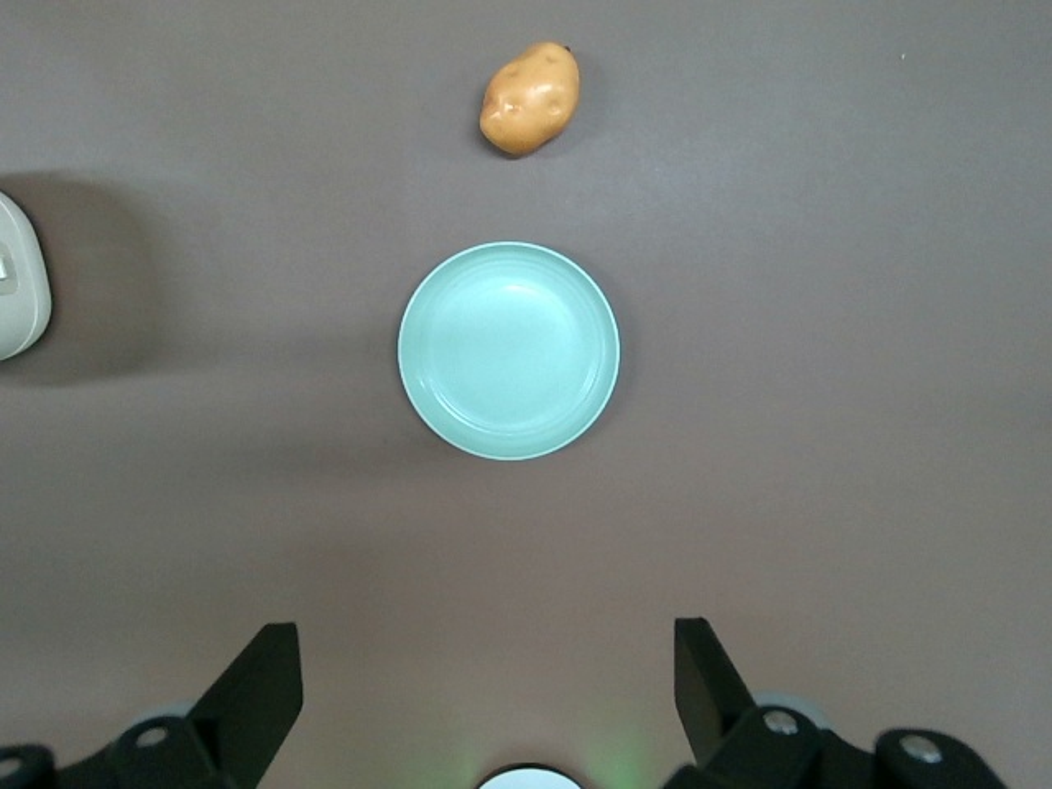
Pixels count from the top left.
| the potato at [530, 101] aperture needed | 9.1 cm |
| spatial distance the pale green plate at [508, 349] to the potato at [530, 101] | 20.5 cm |
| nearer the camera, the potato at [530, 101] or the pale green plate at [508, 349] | the potato |
